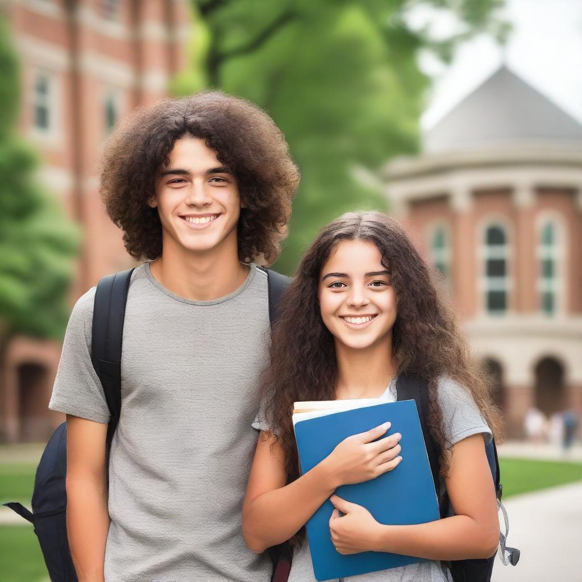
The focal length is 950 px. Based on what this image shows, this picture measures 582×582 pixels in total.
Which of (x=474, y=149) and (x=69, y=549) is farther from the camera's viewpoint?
(x=474, y=149)

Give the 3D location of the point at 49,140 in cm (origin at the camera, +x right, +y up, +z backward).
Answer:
(-580, 363, -2273)

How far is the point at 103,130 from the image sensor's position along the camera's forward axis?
23.9m

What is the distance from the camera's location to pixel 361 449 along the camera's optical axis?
2.25 metres

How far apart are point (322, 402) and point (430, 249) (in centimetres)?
3197

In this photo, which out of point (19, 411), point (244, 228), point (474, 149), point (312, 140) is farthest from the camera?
point (474, 149)

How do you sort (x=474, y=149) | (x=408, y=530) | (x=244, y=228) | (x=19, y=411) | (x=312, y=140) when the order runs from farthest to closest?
(x=474, y=149) → (x=19, y=411) → (x=312, y=140) → (x=244, y=228) → (x=408, y=530)

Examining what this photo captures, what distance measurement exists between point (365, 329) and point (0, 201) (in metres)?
16.0

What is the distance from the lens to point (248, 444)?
2447 millimetres

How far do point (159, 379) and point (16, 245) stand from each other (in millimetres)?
15752

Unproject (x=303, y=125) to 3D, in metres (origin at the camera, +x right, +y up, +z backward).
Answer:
(0.19, 2.58, -14.70)

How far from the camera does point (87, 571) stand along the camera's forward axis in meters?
2.37

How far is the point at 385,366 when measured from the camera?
253 cm

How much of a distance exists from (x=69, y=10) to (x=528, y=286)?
18333 mm

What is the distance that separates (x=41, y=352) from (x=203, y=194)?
73.0 ft

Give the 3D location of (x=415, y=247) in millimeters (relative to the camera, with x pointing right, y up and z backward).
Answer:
(333, 116, -2525)

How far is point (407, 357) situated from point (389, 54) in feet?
47.2

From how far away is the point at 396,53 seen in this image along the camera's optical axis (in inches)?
645

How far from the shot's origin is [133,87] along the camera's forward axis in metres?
24.5

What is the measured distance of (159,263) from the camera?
263 cm

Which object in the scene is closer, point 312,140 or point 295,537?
point 295,537

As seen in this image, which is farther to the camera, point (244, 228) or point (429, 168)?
point (429, 168)

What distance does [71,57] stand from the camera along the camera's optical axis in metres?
23.2
